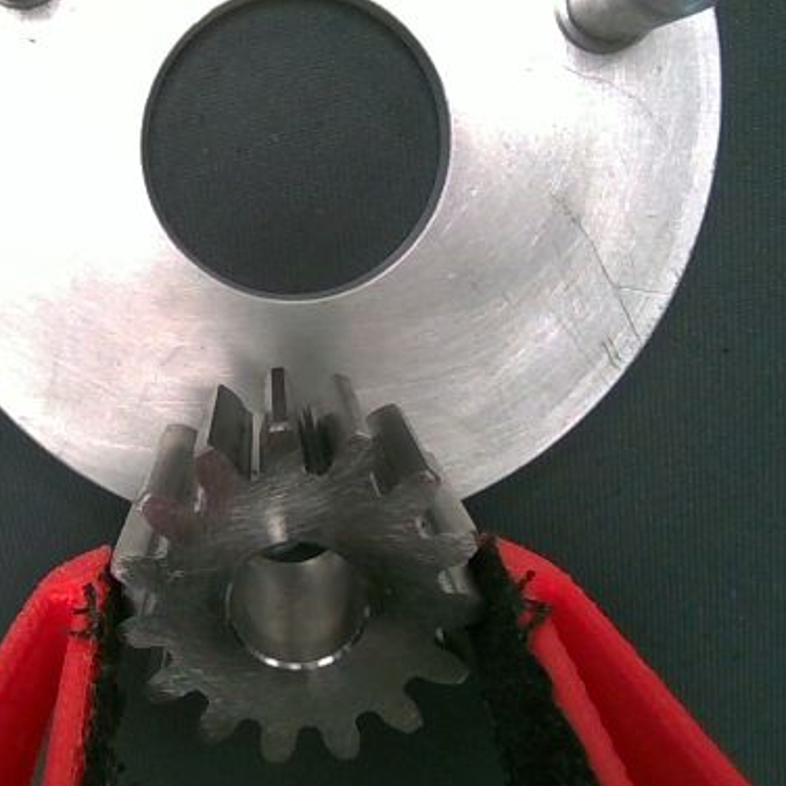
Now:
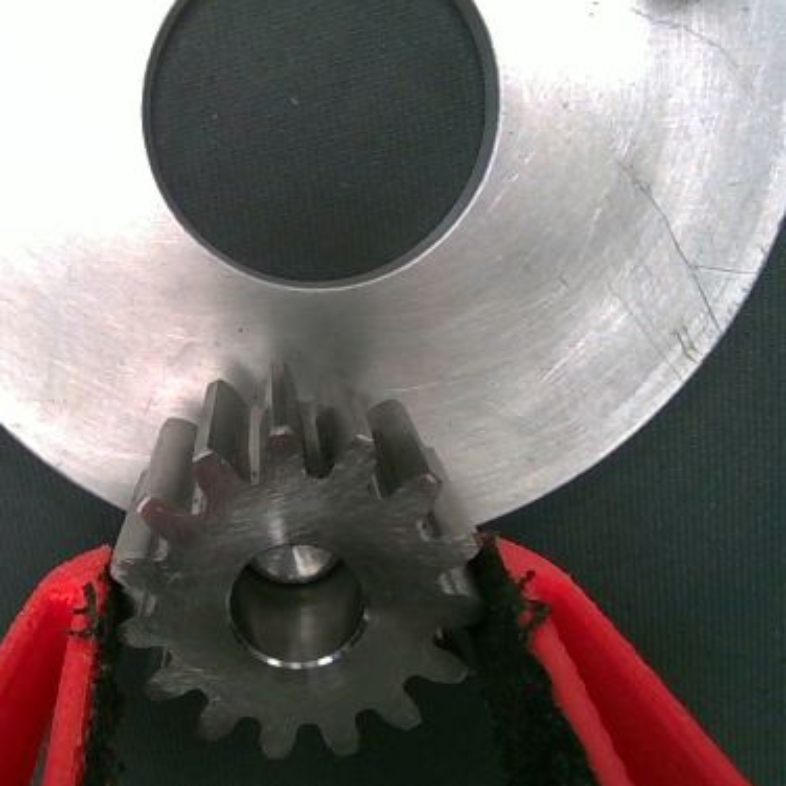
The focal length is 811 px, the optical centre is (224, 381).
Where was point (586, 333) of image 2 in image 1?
[525, 343]
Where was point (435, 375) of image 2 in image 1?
[396, 378]
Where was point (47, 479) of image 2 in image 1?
[51, 468]
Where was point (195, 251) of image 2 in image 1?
[186, 267]
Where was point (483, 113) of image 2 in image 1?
[438, 151]
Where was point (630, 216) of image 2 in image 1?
[563, 242]
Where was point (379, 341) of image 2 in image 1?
[347, 348]
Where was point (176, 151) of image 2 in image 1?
[170, 180]
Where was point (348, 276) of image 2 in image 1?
[320, 291]
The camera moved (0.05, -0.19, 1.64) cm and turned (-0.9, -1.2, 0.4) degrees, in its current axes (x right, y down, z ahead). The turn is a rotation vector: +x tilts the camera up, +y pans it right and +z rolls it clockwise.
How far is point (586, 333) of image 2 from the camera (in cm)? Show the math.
In image 1: (525, 343)
Lens distortion: small
Corrected for the turn = (525, 343) rotated by (0.9, 1.2, -0.4) degrees = (544, 328)
Disparity in x = 544 - 586 = -42 px
Pixels from centre = 544 - 224 = 320 px
Depth = (focal length * move right - pixels from centre * move ahead) / disparity = (811 * 0.05 - 320 * 1.64) / (-42) = (40.55 - 524.8) / (-42) = -484.25 / (-42) = 11.5 cm
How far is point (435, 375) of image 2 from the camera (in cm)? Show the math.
In image 1: (396, 378)
Lens distortion: small
Corrected for the turn = (396, 378) rotated by (0.9, 1.2, -0.4) degrees = (414, 364)
Disparity in x = 414 - 435 = -21 px
Pixels from centre = 414 - 224 = 190 px
Depth = (focal length * move right - pixels from centre * move ahead) / disparity = (811 * 0.05 - 190 * 1.64) / (-21) = (40.55 - 311.6) / (-21) = -271.05 / (-21) = 12.9 cm
